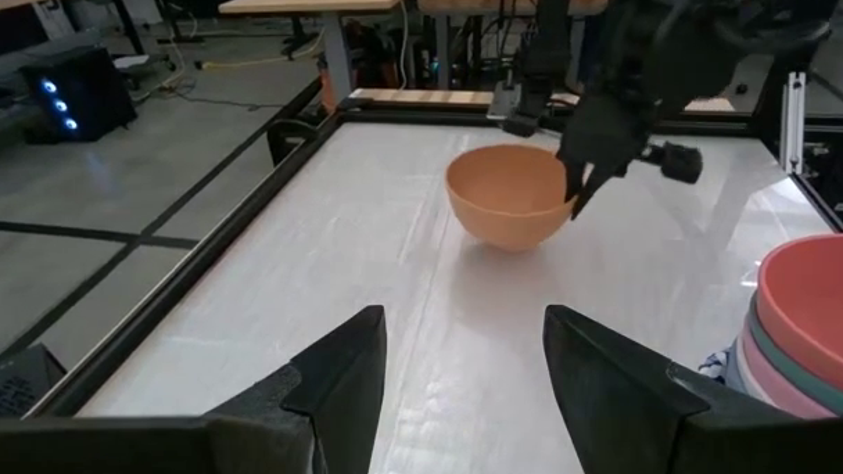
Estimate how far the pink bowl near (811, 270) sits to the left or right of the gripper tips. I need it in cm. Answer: Right by 22.4 cm.
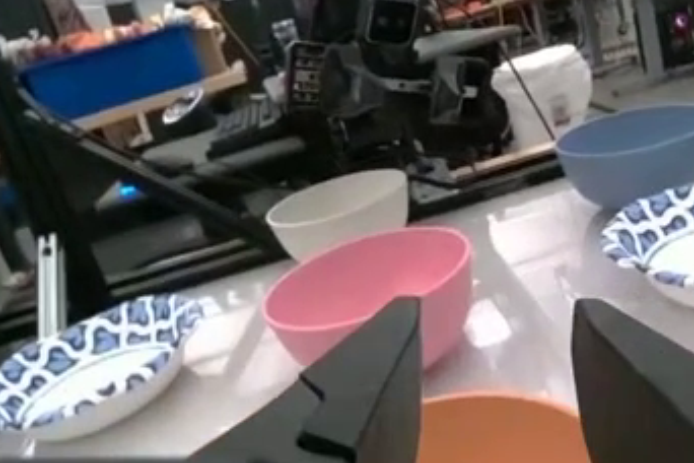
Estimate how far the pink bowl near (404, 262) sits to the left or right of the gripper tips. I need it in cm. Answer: Left by 3.4 cm.
